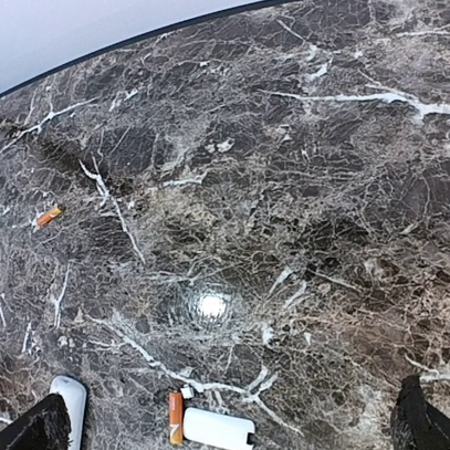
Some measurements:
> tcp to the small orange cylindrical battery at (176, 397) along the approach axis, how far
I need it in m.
0.130 m.
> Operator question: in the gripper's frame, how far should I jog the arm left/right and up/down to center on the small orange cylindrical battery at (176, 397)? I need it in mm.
Left 42 mm / down 153 mm.
